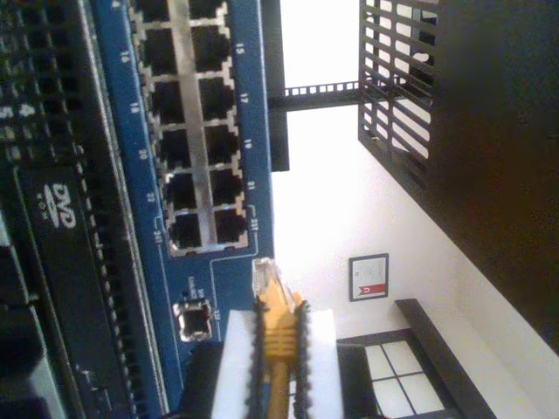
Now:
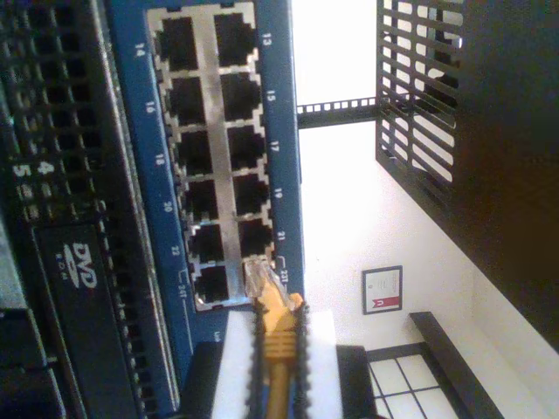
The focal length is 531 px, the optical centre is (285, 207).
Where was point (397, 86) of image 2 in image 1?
[380, 67]
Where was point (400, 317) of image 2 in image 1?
[386, 304]
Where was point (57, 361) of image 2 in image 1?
[38, 300]
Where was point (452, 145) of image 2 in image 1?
[428, 121]
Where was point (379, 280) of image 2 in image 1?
[366, 268]
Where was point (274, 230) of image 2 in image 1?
[244, 180]
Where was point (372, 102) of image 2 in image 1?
[357, 86]
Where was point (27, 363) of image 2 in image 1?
[10, 300]
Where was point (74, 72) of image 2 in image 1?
[53, 19]
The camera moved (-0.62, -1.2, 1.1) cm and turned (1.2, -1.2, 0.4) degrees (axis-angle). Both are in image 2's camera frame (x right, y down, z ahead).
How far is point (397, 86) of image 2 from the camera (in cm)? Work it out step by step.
Match in image 1: (380, 67)
Lens distortion: small
Corrected for the turn = (380, 67) rotated by (-1.2, 1.2, -0.4) degrees = (390, 78)
Parallax in y = 78 - 86 = -8 px, too small to triangulate
Depth by eye ≈ 52.5 cm
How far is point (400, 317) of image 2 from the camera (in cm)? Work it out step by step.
Match in image 1: (386, 304)
Lens distortion: small
Corrected for the turn = (386, 304) rotated by (-1.2, 1.2, -0.4) degrees = (399, 315)
Parallax in y = 315 - 317 = -2 px, too small to triangulate
Depth by eye ≈ 428.8 cm
